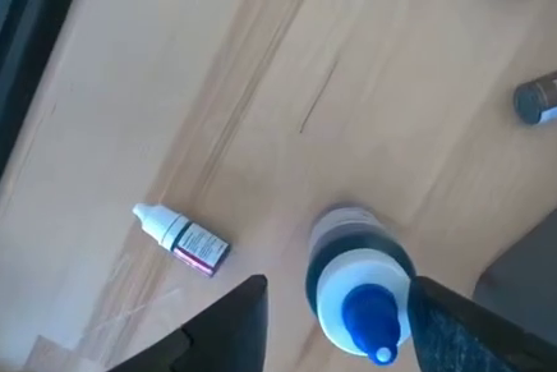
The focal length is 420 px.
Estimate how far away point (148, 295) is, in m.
0.215
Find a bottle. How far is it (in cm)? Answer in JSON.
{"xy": [555, 95], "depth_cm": 17.1}
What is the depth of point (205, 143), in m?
0.198
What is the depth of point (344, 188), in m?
0.199
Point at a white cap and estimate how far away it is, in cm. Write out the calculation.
Location: (164, 221)
Opposite edges: (148, 233), (166, 207)
Size in the image = √((166 - 148)² + (233 - 207)²) = 32 px
Actual size ≈ 1.5 cm
Depth = focal length · actual size / size in the image = 420 · 1.5 / 32 = 19.7 cm
